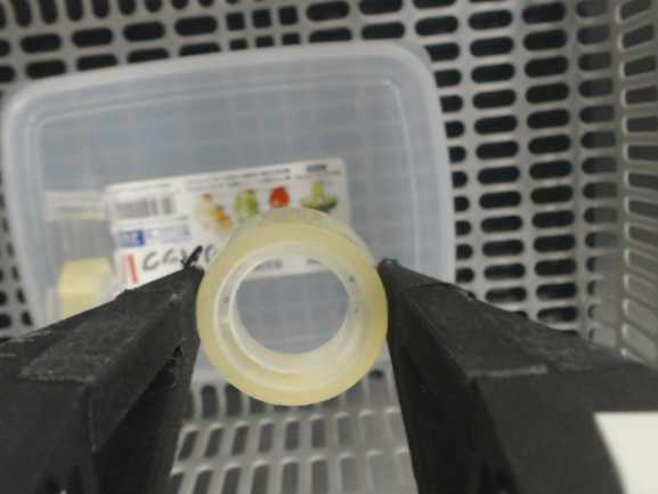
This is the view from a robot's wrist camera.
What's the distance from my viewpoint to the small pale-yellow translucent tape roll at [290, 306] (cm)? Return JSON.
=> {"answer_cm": 34.6}
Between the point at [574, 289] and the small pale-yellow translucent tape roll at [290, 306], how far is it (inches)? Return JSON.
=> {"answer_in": 7.0}
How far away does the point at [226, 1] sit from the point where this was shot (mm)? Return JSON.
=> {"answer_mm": 389}
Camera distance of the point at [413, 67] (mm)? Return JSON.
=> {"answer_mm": 326}
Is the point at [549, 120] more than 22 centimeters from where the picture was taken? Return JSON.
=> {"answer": true}
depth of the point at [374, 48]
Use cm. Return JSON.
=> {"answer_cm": 32.5}
